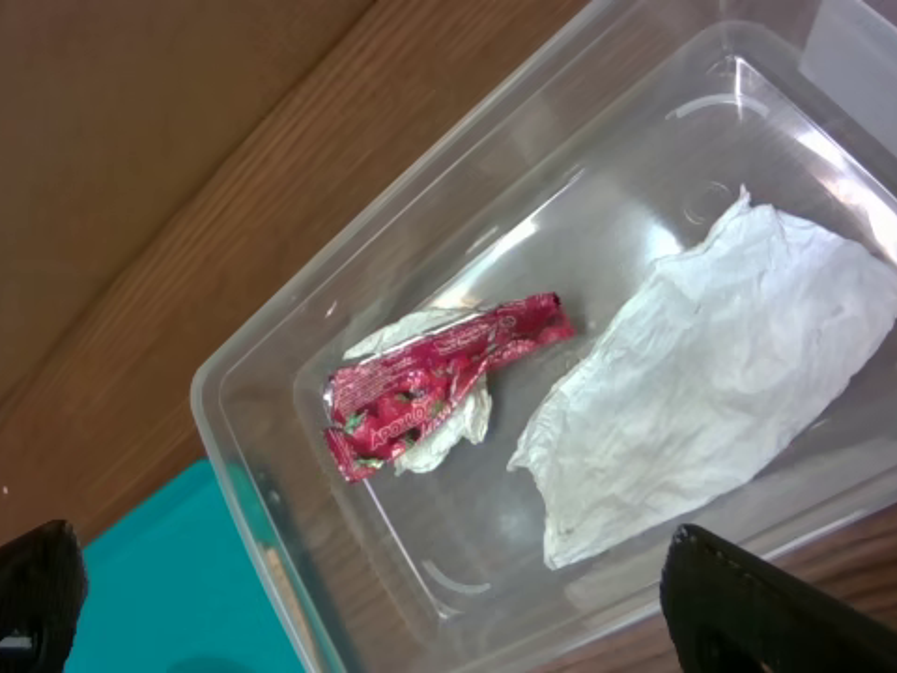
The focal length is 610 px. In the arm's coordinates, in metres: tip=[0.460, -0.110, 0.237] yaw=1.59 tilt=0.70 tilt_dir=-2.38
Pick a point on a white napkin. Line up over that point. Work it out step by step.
White napkin: at (755, 320)
Where the gripper would land: (605, 437)
Error right in the image ≈ 0.062 m
Error up in the image ≈ 0.054 m
Image right, in the arm's axes = (cos(yaw), sin(yaw)) = (cos(1.59), sin(1.59)) = (-0.019, 1.000)
Image up, in the arm's axes = (-sin(yaw), cos(yaw)) = (-1.000, -0.019)
Move = error right * image right + error up * image up = 0.062 * (-0.019, 1.000) + 0.054 * (-1.000, -0.019) = (-0.055, 0.061) m
Target = tip + move = (0.460, -0.110) + (-0.055, 0.061) = (0.405, -0.049) m
Distance to move = sqrt((-0.055)^2 + 0.061^2) = 0.082 m
Lined up before the move (within 0.02 m)? 0.082 >= 0.02, so no
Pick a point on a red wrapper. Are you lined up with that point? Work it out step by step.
Red wrapper: at (398, 393)
Where the gripper would land: (605, 437)
Error right in the image ≈ -0.097 m
Error up in the image ≈ 0.020 m
Image right, in the arm's axes = (cos(yaw), sin(yaw)) = (cos(1.59), sin(1.59)) = (-0.019, 1.000)
Image up, in the arm's axes = (-sin(yaw), cos(yaw)) = (-1.000, -0.019)
Move = error right * image right + error up * image up = -0.097 * (-0.019, 1.000) + 0.020 * (-1.000, -0.019) = (-0.018, -0.097) m
Target = tip + move = (0.460, -0.110) + (-0.018, -0.097) = (0.442, -0.207) m
Distance to move = sqrt((-0.018)^2 + (-0.097)^2) = 0.099 m
Lined up (within 0.02 m)? 0.099 >= 0.02, so no
